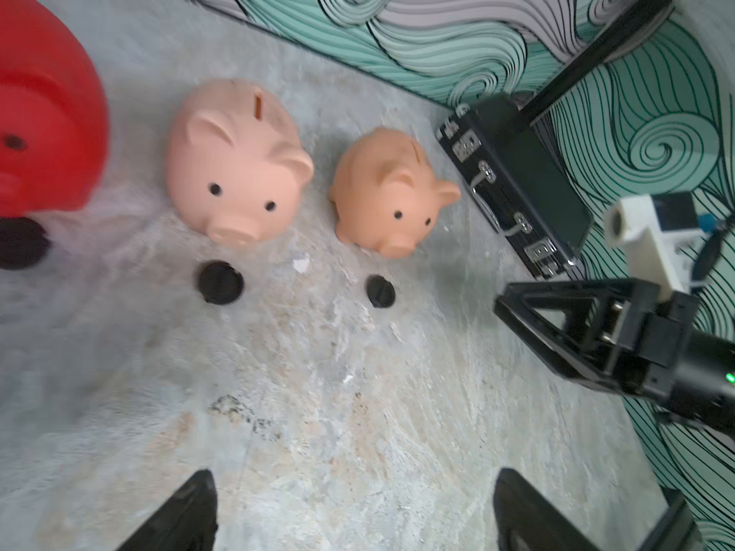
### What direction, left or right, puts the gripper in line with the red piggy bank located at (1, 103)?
left

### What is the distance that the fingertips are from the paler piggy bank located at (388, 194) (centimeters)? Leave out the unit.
23.7

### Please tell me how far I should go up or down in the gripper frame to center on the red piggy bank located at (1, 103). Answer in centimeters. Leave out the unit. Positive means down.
-9.5

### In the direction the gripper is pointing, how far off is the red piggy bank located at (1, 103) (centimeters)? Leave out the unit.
10.8

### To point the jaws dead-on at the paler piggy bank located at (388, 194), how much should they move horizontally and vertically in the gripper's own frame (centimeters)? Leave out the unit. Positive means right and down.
3.0, -3.3

